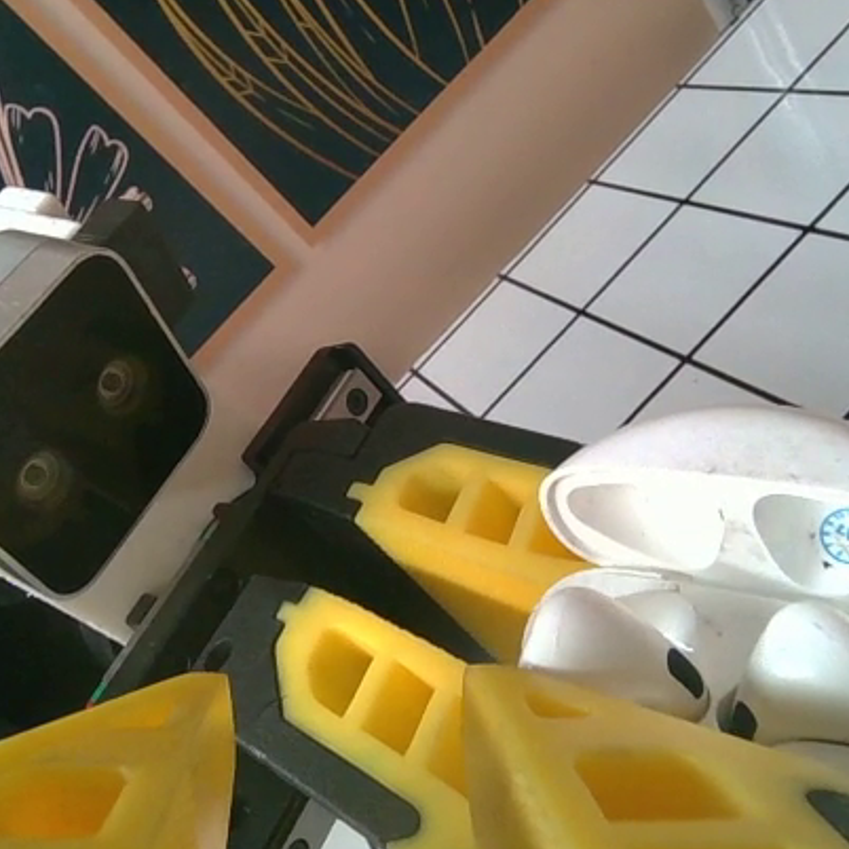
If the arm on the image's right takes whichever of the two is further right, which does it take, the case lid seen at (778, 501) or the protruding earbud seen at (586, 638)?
the case lid
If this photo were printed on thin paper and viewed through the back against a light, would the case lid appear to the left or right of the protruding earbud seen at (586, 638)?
left
